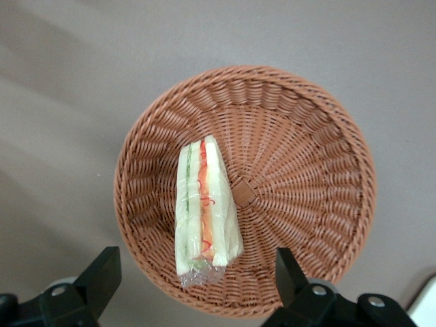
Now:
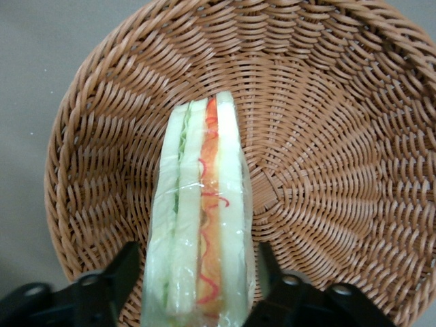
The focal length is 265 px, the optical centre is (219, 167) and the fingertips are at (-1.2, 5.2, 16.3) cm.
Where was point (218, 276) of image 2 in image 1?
[210, 239]
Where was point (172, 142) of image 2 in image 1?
[182, 171]
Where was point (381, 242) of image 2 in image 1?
[331, 216]
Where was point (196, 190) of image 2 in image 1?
[197, 197]
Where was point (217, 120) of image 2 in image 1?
[206, 154]
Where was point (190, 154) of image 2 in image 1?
[192, 177]
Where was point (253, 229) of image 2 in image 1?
[243, 217]
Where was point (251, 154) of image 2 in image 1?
[233, 170]
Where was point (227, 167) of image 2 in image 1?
[212, 182]
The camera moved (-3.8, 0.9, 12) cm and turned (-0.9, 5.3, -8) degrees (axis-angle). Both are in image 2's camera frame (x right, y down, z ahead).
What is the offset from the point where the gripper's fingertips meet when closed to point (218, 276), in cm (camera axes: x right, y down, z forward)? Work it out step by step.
Match in image 1: (210, 239)
Lens distortion: small
Corrected for the turn = (210, 239) rotated by (0.9, -5.3, 8) degrees = (176, 232)
Shift in y = 232 − 276 = -44 px
Pixels from centre = 232 − 167 = 65 px
Depth = (focal length × move down − pixels from centre × move ahead) / shift = (265 × 0.9 − 65 × 12) / (-44) = (238.5 − 780) / (-44) = -541.5 / (-44) = 12.3 cm
Right of the camera = (x − centre x) × depth / focal length = (218 − 219) × 12.3 / 265 = 0.0 cm
Down from the camera = (y − centre y) × depth / focal length = (276 − 167) × 12.3 / 265 = 5.1 cm
Offset = (right, down, depth) − fingertips = (0.0, 5.1, 12.3) − (-1.2, 5.2, 16.3) = (1.2, -0.1, -4.0) cm
If I closed now, would that point be between the fingertips? maybe
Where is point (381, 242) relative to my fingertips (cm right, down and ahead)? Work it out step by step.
Match in image 1: (331, 216)
Lens distortion: small
Corrected for the turn = (331, 216) rotated by (0.9, -5.3, 8) degrees = (296, 223)
Shift in x = 296 − 381 = -85 px
Pixels from centre = 296 − 219 = 77 px
Depth = (focal length × move right − pixels from centre × move ahead) / shift = (265 × (-3.8) − 77 × 12) / (-85) = (-1007 − 924) / (-85) = -1931 / (-85) = 22.7 cm
Right of the camera ≈ 14.0 cm
Down from the camera ≈ 6.6 cm
Offset = (right, down, depth) − fingertips = (14.0, 6.6, 22.7) − (-1.2, 5.2, 16.3) = (15.2, 1.4, 6.4) cm
If I closed now, would that point be between the fingertips? no
